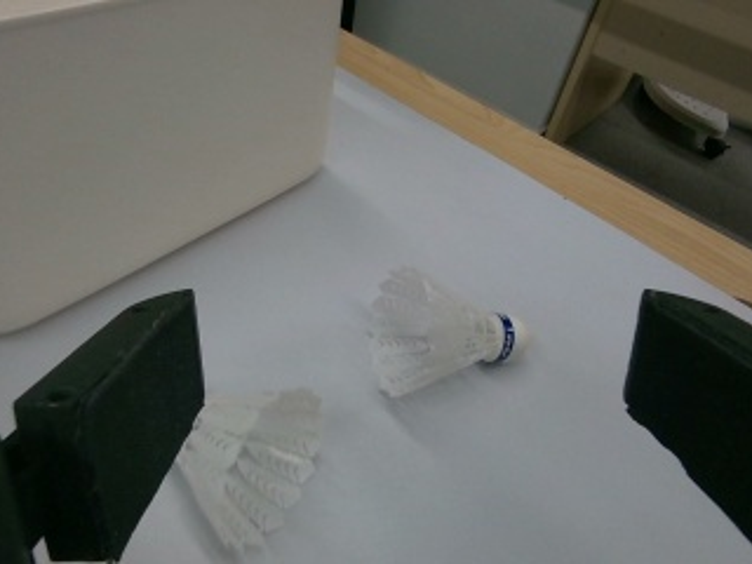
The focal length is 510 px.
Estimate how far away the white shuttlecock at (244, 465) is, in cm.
21.7
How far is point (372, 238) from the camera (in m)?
0.330
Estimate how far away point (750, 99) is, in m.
1.136
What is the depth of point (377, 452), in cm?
23.6
